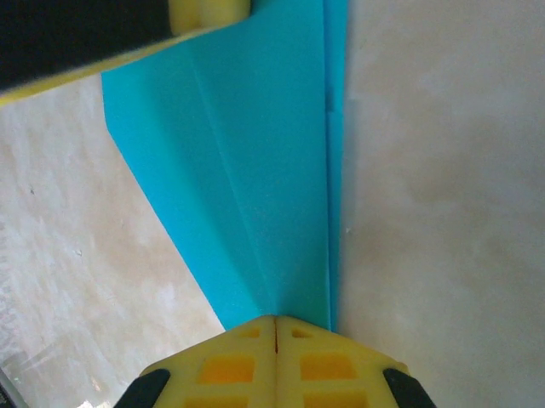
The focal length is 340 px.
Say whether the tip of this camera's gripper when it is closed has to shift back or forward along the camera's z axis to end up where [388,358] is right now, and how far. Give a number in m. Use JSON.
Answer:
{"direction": "back", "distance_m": 0.026}

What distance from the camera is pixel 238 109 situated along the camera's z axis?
0.289ft

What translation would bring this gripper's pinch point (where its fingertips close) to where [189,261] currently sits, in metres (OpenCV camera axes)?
(-0.029, -0.017, 0.021)

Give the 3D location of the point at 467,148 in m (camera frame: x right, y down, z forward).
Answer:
(0.036, -0.011, 0.061)

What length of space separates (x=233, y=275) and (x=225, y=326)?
20 mm

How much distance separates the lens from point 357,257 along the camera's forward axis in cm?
7.8

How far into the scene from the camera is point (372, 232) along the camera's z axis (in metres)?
0.074

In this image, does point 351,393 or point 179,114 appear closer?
point 351,393

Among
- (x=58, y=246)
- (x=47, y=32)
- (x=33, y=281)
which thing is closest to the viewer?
(x=47, y=32)

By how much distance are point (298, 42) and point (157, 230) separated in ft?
0.268

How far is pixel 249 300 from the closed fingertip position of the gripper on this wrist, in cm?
1.3

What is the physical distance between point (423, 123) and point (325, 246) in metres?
0.035

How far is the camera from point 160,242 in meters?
0.123

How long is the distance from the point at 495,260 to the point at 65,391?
0.259 m

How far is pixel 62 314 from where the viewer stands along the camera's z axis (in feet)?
0.637

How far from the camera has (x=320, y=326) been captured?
0.284ft

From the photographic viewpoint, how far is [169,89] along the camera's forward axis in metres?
0.104

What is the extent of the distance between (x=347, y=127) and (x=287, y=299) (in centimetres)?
4.8

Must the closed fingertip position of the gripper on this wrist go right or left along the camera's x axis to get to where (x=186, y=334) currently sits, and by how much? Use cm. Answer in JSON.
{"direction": "left", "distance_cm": 3.3}

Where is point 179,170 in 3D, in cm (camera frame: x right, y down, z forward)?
(-3.0, -1.2, 10.9)

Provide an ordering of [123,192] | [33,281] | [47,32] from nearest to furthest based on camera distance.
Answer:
1. [47,32]
2. [123,192]
3. [33,281]

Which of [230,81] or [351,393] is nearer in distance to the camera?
[351,393]

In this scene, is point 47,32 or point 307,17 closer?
point 47,32

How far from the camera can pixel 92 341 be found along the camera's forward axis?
176 millimetres

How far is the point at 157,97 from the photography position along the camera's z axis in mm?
108

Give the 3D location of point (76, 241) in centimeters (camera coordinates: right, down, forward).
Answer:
(-9.8, 1.7, 16.7)
